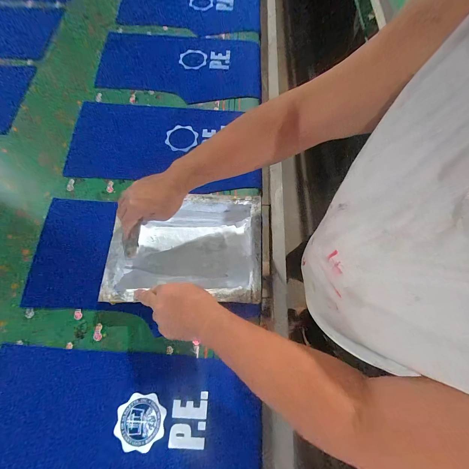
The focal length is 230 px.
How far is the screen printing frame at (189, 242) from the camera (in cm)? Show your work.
Endpoints: (108, 249), (261, 248)
Actual size: about 34.6 cm
Apparent size = sqrt((261 - 108)^2 + (249 - 248)^2) = 153 px
Depth = focal length * actual size / apparent size = 230 * 34.6 / 153 = 52.0 cm
